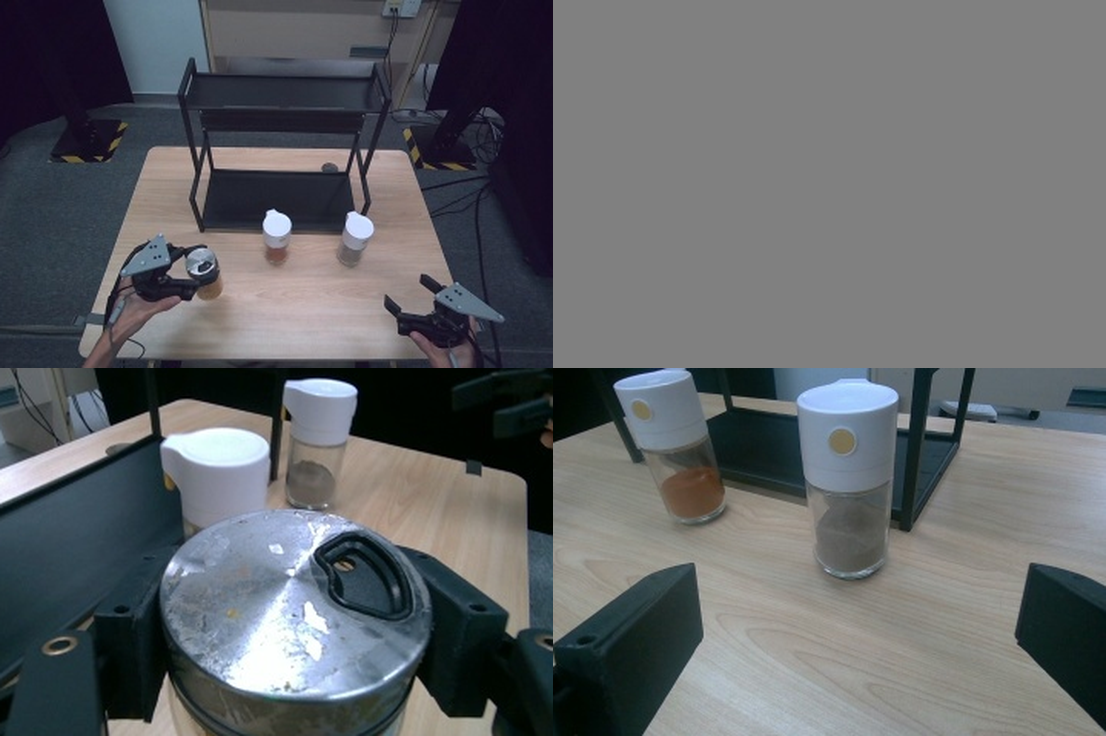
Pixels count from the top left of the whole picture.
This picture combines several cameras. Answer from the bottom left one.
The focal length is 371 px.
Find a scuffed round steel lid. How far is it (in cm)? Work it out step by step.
Position in the image: (291, 609)
Edges: (163, 631), (431, 631)
Size in pixels = 431 - 163 = 268 px
True size: about 5.1 cm
Depth = focal length * true size / size in pixels = 371 * 5.1 / 268 = 7.1 cm
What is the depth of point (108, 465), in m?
0.490
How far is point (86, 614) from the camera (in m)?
0.293
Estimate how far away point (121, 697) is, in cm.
7.3
